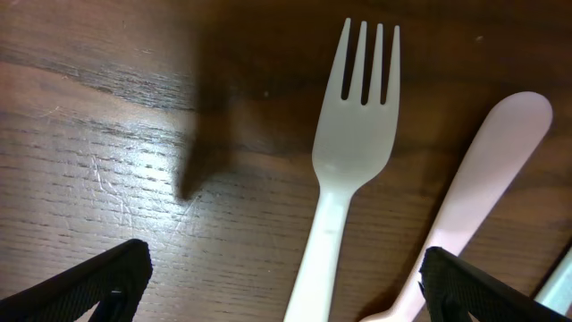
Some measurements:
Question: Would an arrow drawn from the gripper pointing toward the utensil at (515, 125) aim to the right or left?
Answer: right

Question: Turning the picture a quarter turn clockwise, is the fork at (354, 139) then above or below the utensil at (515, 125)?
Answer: above

